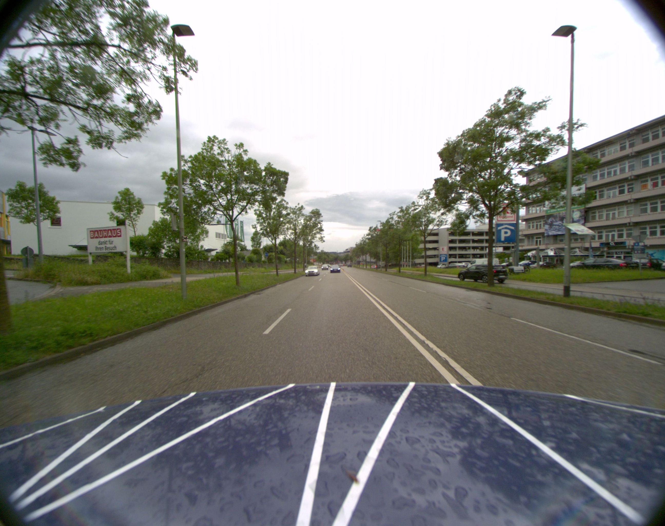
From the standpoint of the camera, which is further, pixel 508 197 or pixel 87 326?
pixel 508 197

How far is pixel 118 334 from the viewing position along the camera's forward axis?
555 centimetres

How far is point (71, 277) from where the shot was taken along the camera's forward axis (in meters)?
10.5

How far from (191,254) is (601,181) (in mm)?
75533

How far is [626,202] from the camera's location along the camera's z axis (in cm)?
4472

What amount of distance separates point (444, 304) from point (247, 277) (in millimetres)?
15401

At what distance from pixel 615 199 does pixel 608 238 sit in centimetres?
821

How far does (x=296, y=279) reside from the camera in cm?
2796

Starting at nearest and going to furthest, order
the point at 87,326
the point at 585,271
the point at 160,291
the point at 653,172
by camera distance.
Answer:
the point at 87,326 < the point at 160,291 < the point at 585,271 < the point at 653,172

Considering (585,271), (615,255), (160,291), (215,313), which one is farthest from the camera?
(615,255)

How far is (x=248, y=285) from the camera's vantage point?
15.6m

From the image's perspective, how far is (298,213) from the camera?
33250mm

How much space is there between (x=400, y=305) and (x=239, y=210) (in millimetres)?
11593

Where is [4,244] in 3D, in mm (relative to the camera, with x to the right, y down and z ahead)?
(-50117, -3229, 35530)

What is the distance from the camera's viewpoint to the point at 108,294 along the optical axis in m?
8.48

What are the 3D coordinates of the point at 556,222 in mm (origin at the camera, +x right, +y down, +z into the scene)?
(53690, -10506, 56298)

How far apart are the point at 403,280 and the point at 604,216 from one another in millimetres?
56551

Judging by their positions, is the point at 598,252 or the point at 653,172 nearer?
the point at 653,172

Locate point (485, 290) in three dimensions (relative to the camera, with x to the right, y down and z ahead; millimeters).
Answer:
(8569, 1430, 13244)

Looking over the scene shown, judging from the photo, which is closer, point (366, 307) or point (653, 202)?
point (366, 307)

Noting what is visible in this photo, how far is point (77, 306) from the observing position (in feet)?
21.3

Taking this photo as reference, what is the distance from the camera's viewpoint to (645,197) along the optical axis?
42.1 m

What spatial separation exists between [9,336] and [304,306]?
23.0ft
